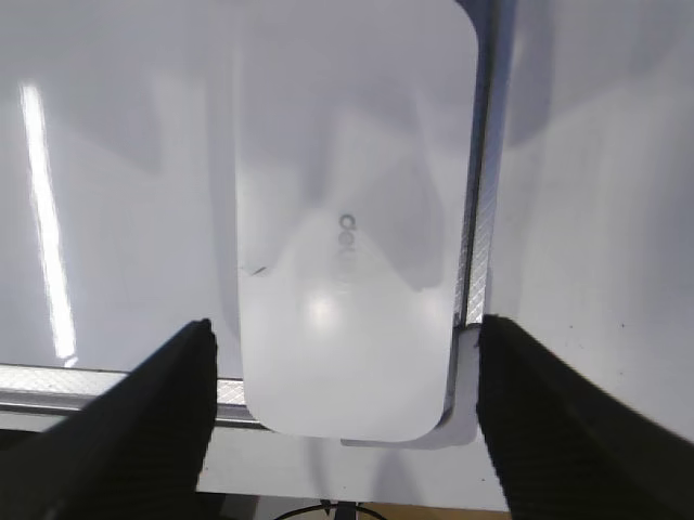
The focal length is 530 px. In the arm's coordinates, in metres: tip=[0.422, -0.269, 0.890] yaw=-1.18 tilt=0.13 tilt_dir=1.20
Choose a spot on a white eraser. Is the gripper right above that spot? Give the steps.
White eraser: at (349, 211)
Going straight down, the gripper lands at: (351, 296)
Error right in the picture ~ -0.001 m
Error up in the picture ~ 0.024 m
Picture right, in the arm's axes = (cos(yaw), sin(yaw)) = (cos(-1.18), sin(-1.18)) = (0.381, -0.925)
Picture up, in the arm's axes = (-sin(yaw), cos(yaw)) = (0.925, 0.381)
Move = error right * picture right + error up * picture up = -0.001 * (0.381, -0.925) + 0.024 * (0.925, 0.381) = (0.022, 0.010) m
Goal = tip + move = (0.422, -0.269) + (0.022, 0.010) = (0.444, -0.259) m
Length of the move = sqrt(0.022**2 + 0.010**2) = 0.024 m
Lined up (within 0.02 m)? 0.024 >= 0.02, so no
